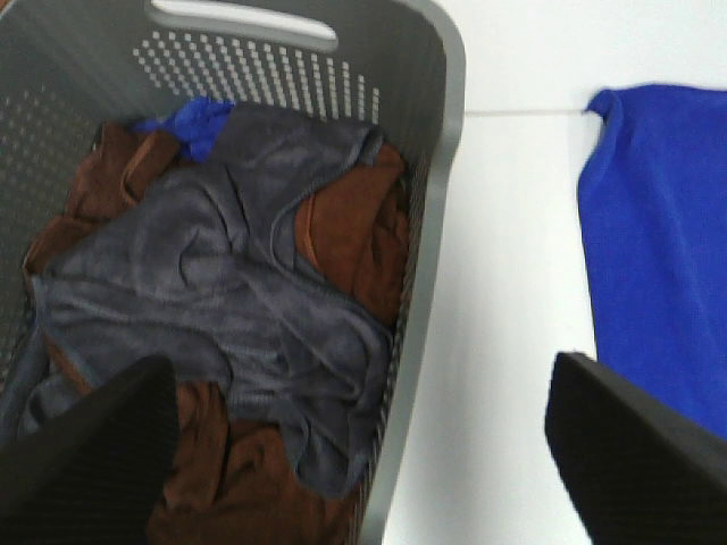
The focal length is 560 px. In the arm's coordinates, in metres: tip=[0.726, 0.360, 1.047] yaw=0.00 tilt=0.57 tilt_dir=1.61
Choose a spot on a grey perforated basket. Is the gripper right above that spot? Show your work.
Grey perforated basket: at (84, 63)
Where the gripper would land: (361, 373)
Offset right in the image: about -0.183 m
Offset up in the image: about 0.196 m
Image right, in the arm's axes = (cos(yaw), sin(yaw)) = (cos(0.00), sin(0.00)) = (1.000, 0.000)
Image up, in the arm's axes = (-sin(yaw), cos(yaw)) = (0.000, 1.000)
Move = offset right * image right + offset up * image up = -0.183 * (1.000, 0.000) + 0.196 * (0.000, 1.000) = (-0.183, 0.196) m
New position = tip + move = (0.726, 0.360) + (-0.183, 0.196) = (0.543, 0.556) m
Length of the move = sqrt((-0.183)^2 + 0.196^2) = 0.268 m
Lined up (within 0.02 m)? 0.268 >= 0.02, so no
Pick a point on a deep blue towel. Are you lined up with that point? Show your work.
Deep blue towel: at (652, 190)
Where the gripper would land: (361, 373)
Offset right in the image: about 0.233 m
Offset up in the image: about 0.148 m
Image right, in the arm's axes = (cos(yaw), sin(yaw)) = (cos(0.00), sin(0.00)) = (1.000, 0.000)
Image up, in the arm's axes = (-sin(yaw), cos(yaw)) = (0.000, 1.000)
Move = offset right * image right + offset up * image up = 0.233 * (1.000, 0.000) + 0.148 * (0.000, 1.000) = (0.233, 0.148) m
New position = tip + move = (0.726, 0.360) + (0.233, 0.148) = (0.959, 0.508) m
Length of the move = sqrt(0.233^2 + 0.148^2) = 0.276 m
Lined up (within 0.02 m)? 0.276 >= 0.02, so no
